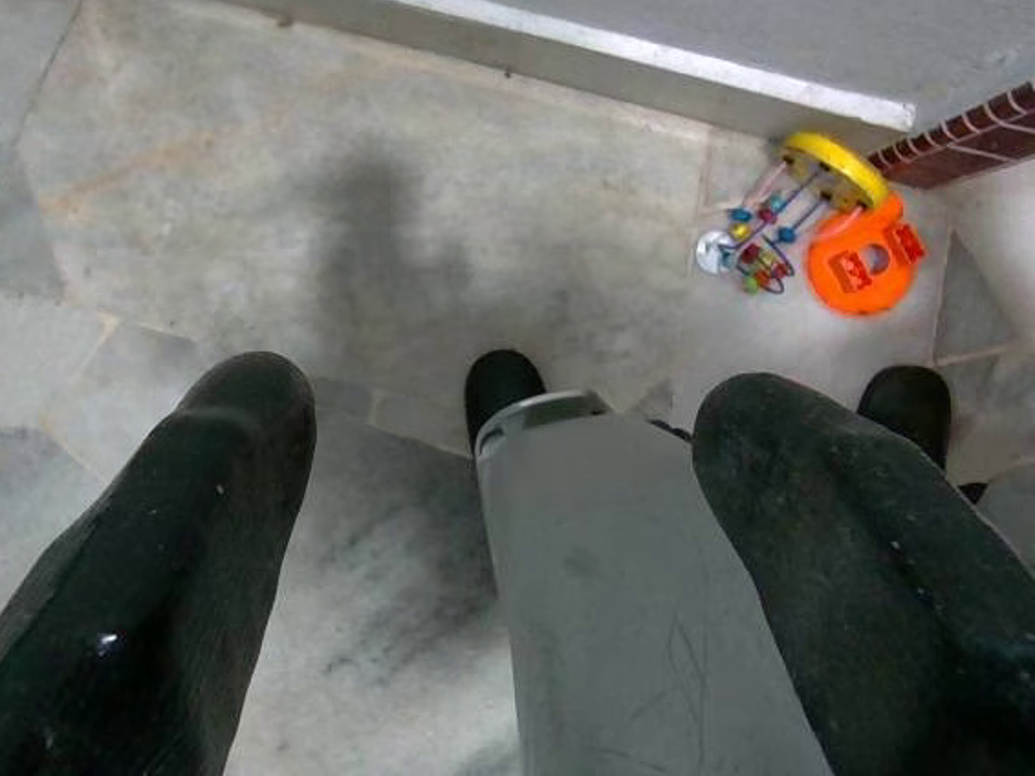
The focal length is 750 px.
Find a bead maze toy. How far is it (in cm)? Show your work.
Location: (865, 253)
Edge pixels: (753, 188), (889, 306)
Apparent size = √((889 − 753)² + (306 − 188)²) = 180 px
Real size ≈ 14.6 cm
Depth = focal length × real size ÷ apparent size = 750 × 14.6 ÷ 180 = 60.8 cm
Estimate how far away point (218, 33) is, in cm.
64.6
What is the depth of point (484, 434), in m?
0.306
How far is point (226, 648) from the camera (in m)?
0.069
